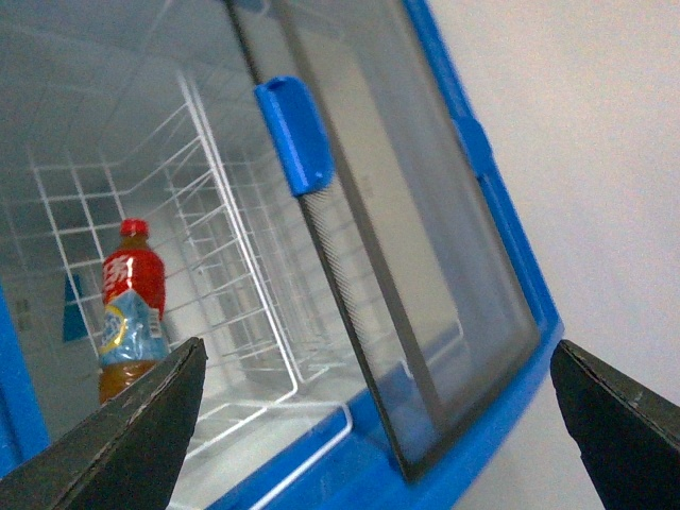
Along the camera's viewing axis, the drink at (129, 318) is 40 centimeters out.
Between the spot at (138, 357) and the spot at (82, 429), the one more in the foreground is the spot at (82, 429).
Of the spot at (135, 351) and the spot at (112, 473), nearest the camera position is the spot at (112, 473).
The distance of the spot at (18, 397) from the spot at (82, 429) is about 20 centimeters.
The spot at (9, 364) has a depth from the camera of 22 centimeters.
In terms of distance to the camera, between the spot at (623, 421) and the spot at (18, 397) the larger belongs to the spot at (18, 397).
